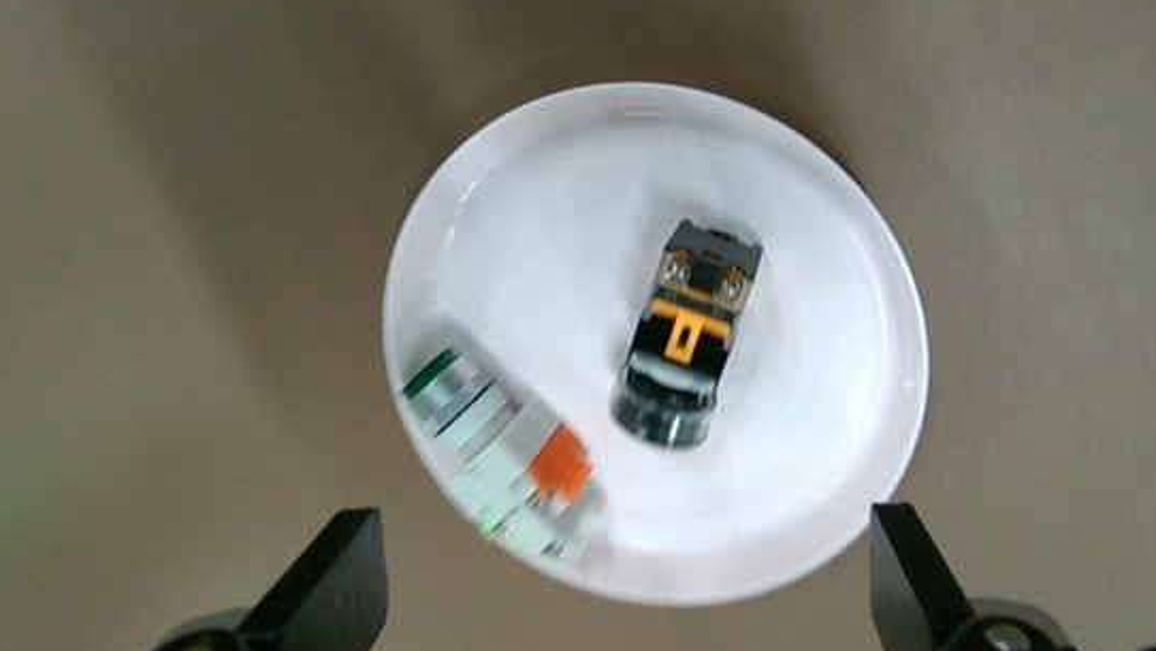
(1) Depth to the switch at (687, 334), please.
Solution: 24.6cm
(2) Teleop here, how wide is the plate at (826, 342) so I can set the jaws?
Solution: 18.3cm
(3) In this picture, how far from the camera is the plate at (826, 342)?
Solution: 27.1cm
